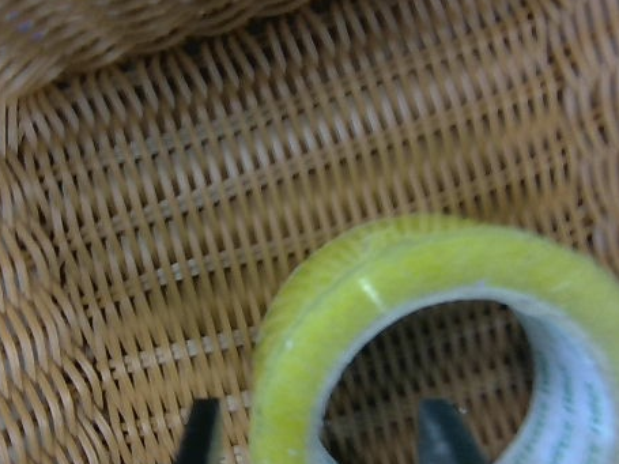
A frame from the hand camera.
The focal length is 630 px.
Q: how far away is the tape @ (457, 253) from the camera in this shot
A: 0.163 m.
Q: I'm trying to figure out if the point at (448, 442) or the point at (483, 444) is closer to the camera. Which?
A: The point at (448, 442).
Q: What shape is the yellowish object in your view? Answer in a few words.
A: A round ring
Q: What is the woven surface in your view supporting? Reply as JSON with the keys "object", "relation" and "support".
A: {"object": "roll of tape", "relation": "on", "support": "woven wicker surface"}
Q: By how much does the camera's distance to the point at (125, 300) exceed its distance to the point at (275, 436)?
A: 0.041 m.
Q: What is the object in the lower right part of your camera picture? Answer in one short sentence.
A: It is a roll of yellowish clear tape.
